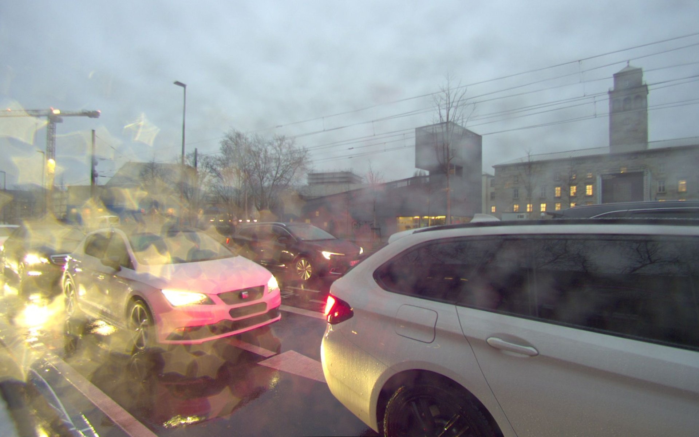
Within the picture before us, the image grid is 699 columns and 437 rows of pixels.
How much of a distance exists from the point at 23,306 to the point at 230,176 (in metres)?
57.9

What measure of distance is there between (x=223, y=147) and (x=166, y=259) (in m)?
63.2

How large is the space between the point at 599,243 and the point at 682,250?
290mm

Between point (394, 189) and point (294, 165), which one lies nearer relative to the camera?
point (394, 189)

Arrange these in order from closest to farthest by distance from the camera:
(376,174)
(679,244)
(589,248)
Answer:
(679,244) < (589,248) < (376,174)

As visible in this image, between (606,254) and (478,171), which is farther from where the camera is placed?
(478,171)

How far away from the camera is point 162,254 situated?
6.69 metres

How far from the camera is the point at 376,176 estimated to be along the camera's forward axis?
26090 mm

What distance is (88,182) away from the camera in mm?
29820

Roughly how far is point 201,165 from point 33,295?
69786mm

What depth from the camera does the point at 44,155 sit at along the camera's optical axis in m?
38.1

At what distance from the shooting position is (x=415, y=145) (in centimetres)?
4539

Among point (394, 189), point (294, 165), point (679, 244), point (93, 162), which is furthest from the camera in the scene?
point (294, 165)

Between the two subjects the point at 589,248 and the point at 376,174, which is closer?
the point at 589,248

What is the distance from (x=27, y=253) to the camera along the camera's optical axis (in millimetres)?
8770

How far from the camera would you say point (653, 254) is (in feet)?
5.12

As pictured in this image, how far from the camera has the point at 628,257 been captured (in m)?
1.62

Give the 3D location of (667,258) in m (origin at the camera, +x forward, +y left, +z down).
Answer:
(1.52, -1.36, 0.17)

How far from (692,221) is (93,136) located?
4132 cm

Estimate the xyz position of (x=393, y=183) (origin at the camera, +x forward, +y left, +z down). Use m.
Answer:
(47.67, -6.43, -4.28)

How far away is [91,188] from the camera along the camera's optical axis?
29862mm

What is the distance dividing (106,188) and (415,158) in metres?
32.8

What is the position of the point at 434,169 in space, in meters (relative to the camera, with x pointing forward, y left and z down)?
(47.52, -11.77, -6.01)
